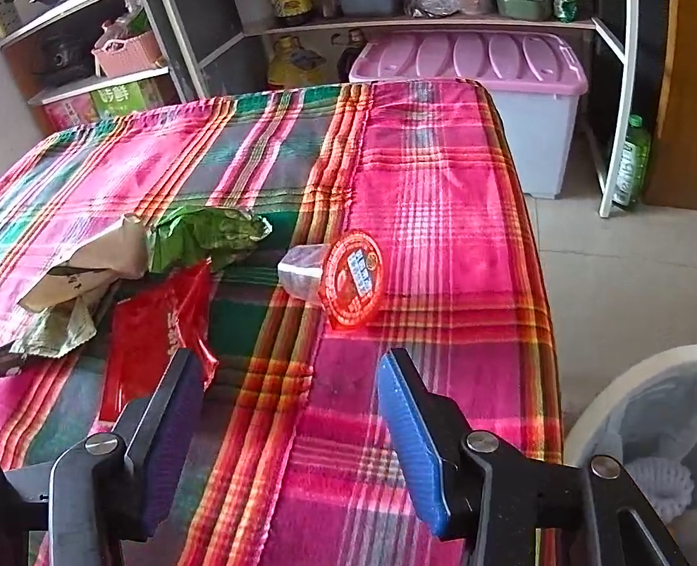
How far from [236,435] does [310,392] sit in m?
0.04

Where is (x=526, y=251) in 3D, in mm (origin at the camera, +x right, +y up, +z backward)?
(100, 16, -228)

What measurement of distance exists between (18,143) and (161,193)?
1289mm

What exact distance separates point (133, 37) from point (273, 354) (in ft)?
3.41

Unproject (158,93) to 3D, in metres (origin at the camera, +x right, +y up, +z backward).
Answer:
(-0.516, 0.524, -1.034)

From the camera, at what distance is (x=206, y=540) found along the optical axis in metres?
0.15

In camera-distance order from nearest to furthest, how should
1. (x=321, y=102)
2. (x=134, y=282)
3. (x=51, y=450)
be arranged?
(x=51, y=450) → (x=134, y=282) → (x=321, y=102)

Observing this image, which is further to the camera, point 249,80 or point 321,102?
point 249,80

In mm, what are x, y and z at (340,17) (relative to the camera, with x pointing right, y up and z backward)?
(-1, 707, -1012)

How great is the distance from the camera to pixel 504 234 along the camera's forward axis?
236mm

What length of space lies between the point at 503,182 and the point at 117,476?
10.57 inches

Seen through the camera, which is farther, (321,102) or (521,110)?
(521,110)

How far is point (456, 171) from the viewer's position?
0.919ft

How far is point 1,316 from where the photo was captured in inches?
10.03

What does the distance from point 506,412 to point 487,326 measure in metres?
0.04

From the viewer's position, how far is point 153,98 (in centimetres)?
105.3

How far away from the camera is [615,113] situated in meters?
0.83

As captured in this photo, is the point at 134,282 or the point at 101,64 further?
the point at 101,64

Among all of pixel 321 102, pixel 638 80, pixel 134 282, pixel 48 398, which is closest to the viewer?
pixel 48 398

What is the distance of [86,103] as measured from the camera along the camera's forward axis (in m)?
1.10

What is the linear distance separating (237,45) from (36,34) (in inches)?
27.97

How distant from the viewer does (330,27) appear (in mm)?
1009

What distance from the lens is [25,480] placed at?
6.1 cm
